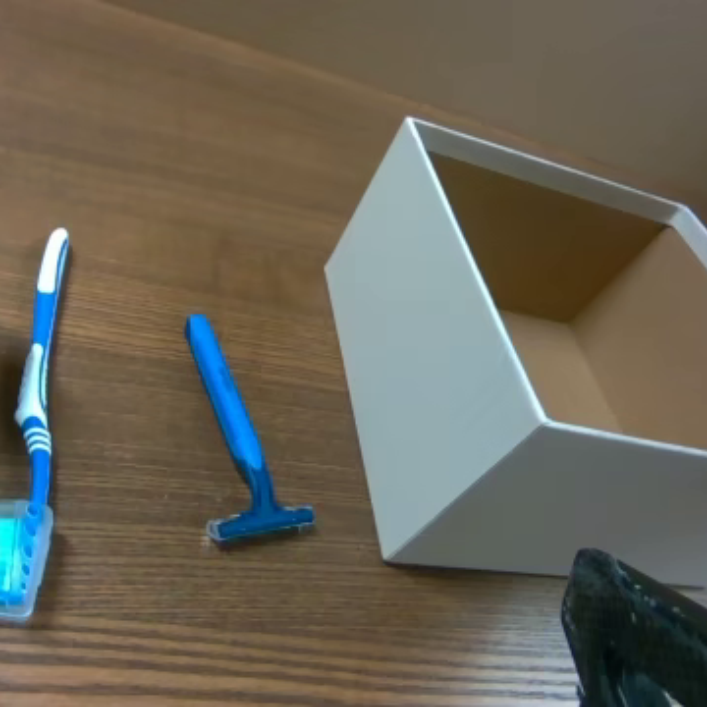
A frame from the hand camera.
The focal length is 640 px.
Prompt: Looking at the image, how far left or right of the fingertips is the box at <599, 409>? Roughly is fine. Write numbers in words.
Response: Twenty-one centimetres to the right

Prompt: What's the spacing between the jaw tips and the blue razor at <271, 517>? Roughly is fine. Write numbers in words.
Response: Sixteen centimetres

Prompt: What distance along the pointing axis separates the jaws from the box? Roughly is fine. Write numbers in words.
Response: Twenty-six centimetres

Prompt: Sideways adjustment for the blue-and-white toothbrush? Roughly is fine. Write numbers in words.
Response: Eight centimetres to the left

